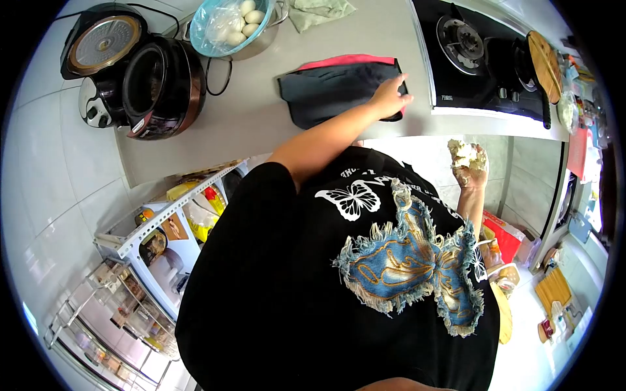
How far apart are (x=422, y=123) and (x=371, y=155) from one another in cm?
36.0

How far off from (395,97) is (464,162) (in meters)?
0.219

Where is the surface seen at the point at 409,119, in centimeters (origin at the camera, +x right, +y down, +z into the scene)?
(30.8, -22.8, 53.1)

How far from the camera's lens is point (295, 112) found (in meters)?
0.550

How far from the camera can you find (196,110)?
50.4 centimetres

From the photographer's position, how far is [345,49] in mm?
500

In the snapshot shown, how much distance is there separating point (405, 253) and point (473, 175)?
0.346m

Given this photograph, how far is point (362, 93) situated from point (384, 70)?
103mm

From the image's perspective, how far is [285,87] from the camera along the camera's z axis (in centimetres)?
51.2

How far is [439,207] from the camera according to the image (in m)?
0.212

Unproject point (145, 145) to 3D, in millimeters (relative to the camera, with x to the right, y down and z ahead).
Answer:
(-940, -276, 836)

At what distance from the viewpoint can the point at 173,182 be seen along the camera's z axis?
3.151 feet

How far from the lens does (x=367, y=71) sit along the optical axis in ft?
1.600

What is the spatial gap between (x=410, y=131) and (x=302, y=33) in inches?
18.23

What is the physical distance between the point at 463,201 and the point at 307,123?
0.467 metres

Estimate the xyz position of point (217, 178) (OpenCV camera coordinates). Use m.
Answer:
(-0.505, -0.079, 1.017)

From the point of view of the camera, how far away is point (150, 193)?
750 millimetres

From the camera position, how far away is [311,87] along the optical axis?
510 mm
